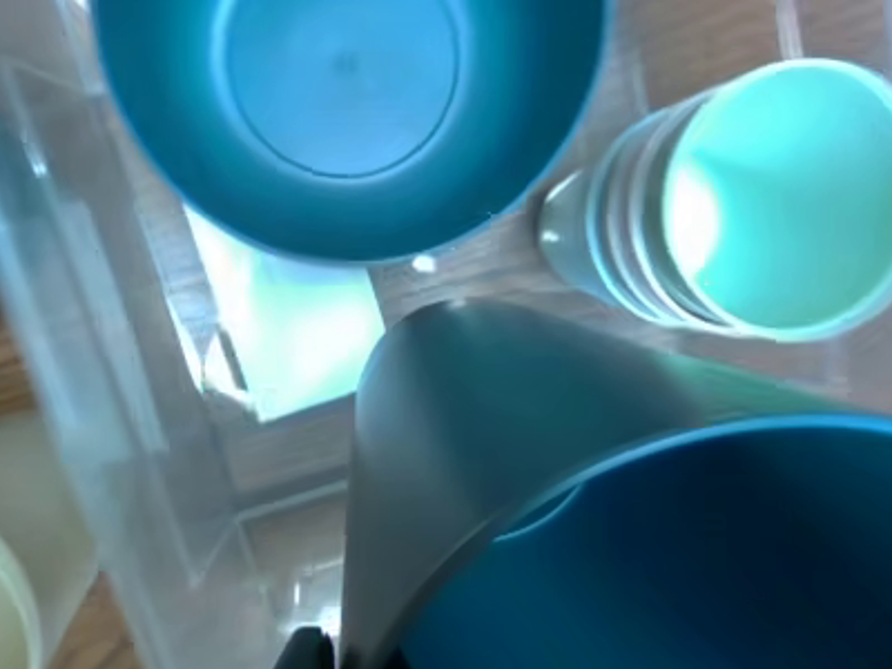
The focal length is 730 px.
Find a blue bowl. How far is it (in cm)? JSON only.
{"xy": [355, 123], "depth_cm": 29.8}
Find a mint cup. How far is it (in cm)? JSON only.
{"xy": [801, 208], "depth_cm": 23.6}
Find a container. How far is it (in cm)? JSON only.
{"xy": [206, 578], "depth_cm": 29.5}
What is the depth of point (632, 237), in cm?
22.4
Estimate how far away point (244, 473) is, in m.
0.357
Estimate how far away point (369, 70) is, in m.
0.294
